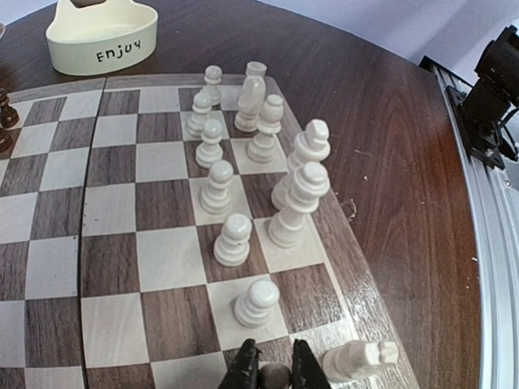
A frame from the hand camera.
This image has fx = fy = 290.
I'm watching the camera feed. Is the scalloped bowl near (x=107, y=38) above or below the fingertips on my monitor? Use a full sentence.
In the photo, the scalloped bowl near (x=107, y=38) is above the fingertips.

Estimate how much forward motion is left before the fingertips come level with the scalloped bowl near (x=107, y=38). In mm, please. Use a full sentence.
Projected onto the approach axis, the distance from the fingertips to the scalloped bowl near (x=107, y=38) comes to 195 mm.

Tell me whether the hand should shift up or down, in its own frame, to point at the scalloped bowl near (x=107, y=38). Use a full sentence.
To aim directly at the scalloped bowl near (x=107, y=38), the end effector must shift, in its own frame, up.

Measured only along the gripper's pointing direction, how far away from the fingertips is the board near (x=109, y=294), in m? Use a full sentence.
The fingertips would draw level with the board near (x=109, y=294) after a forward move of 0.02 m.

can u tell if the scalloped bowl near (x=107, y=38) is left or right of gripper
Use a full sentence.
For alignment with the scalloped bowl near (x=107, y=38), the direction of travel is left.

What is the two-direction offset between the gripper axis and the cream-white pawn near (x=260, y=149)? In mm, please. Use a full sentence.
The sideways and vertical offset from the gripper's axis to the cream-white pawn near (x=260, y=149) is 10 mm left and 43 mm up.

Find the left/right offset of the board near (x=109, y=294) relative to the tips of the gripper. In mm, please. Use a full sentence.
Taken left-right from the claw, the board near (x=109, y=294) is located 72 mm left.

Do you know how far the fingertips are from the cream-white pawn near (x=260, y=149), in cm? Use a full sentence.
The straight-line distance between the gripper tips and the cream-white pawn near (x=260, y=149) is 11 cm.

